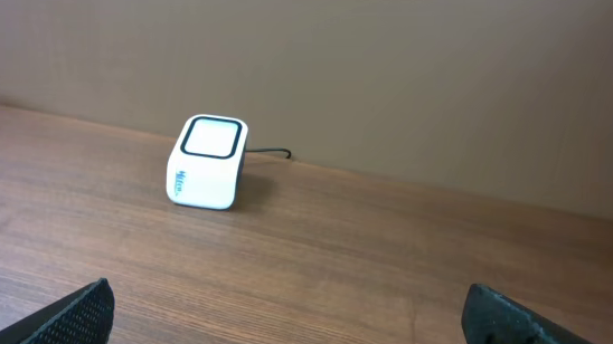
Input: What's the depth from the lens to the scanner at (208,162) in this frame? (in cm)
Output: 45.2 cm
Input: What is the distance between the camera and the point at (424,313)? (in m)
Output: 0.359 m
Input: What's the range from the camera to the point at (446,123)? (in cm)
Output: 57.9 cm
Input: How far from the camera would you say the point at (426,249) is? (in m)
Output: 0.457 m
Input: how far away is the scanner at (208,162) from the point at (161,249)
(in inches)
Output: 4.8 in
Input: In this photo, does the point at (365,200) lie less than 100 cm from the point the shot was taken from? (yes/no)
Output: yes
